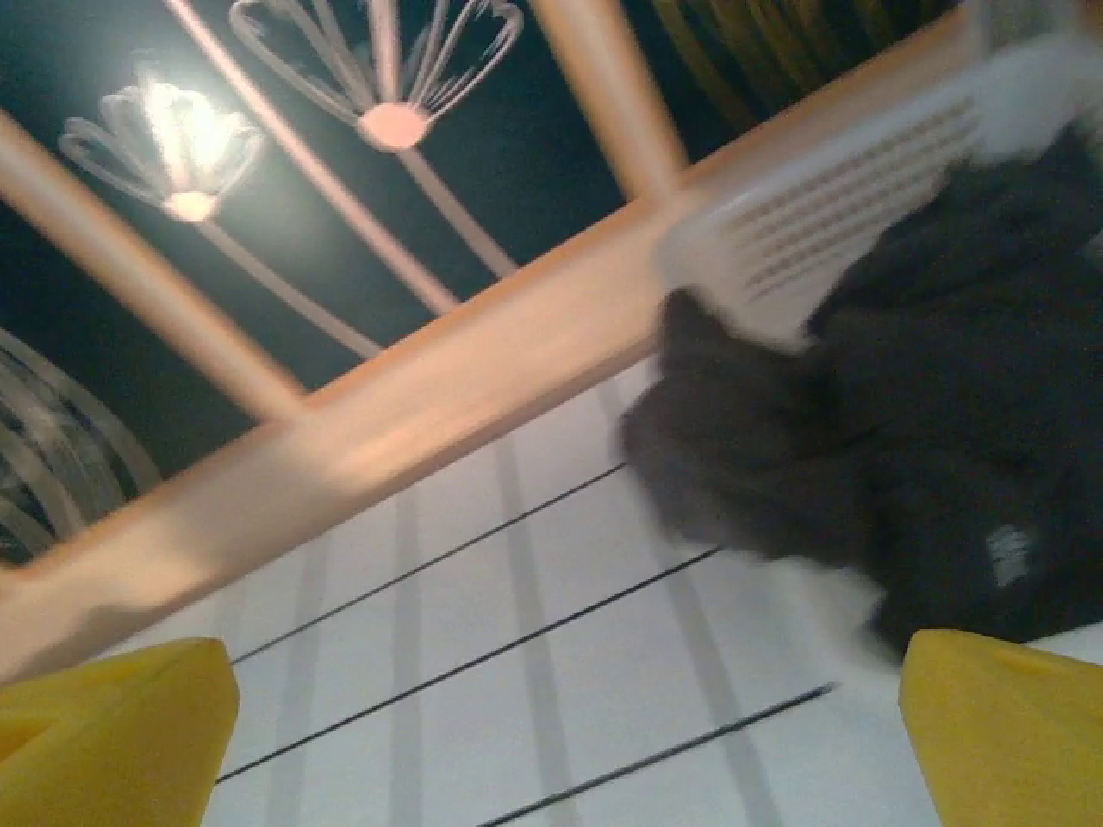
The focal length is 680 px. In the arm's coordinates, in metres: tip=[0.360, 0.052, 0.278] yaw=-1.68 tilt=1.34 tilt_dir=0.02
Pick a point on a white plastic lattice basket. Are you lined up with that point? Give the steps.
White plastic lattice basket: pixel (862, 173)
Where the gripper would land, going straight down: below the picture
Offset right in the picture ~ 0.130 m
Offset up in the picture ~ 0.384 m
Picture right, in the arm's axes = (cos(yaw), sin(yaw)) = (cos(-1.68), sin(-1.68)) = (-0.109, -0.994)
Picture up, in the arm's axes = (-sin(yaw), cos(yaw)) = (0.994, -0.109)
Move = offset right * picture right + offset up * picture up = 0.130 * (-0.109, -0.994) + 0.384 * (0.994, -0.109) = (0.368, -0.171) m
Goal = tip + move = (0.360, 0.052) + (0.368, -0.171) = (0.728, -0.119) m
Distance to move = sqrt(0.368**2 + (-0.171)**2) = 0.406 m
Lined up (within 0.02 m)? 0.406 >= 0.02, so no
